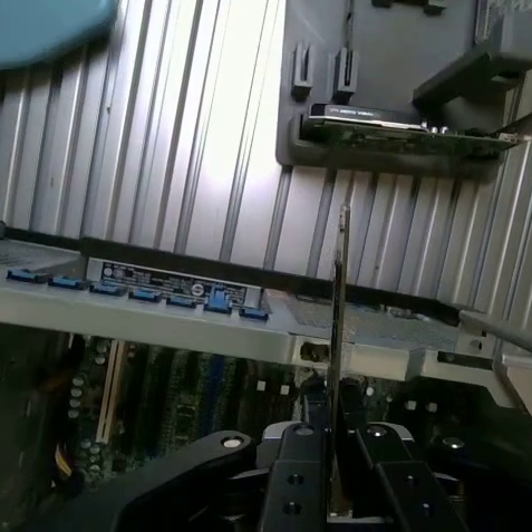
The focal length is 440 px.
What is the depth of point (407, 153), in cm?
36.8
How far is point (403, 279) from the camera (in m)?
0.406
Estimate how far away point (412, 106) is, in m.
0.381
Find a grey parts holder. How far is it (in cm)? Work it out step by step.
Pixel: (356, 51)
Opposite edges: (281, 74), (505, 90)
Span in the image = sqrt((505 - 281)**2 + (90 - 74)**2) = 225 px
Actual span ~ 19.4 cm
Depth = focal length * actual span / span in the image = 440 * 19.4 / 225 = 37.9 cm
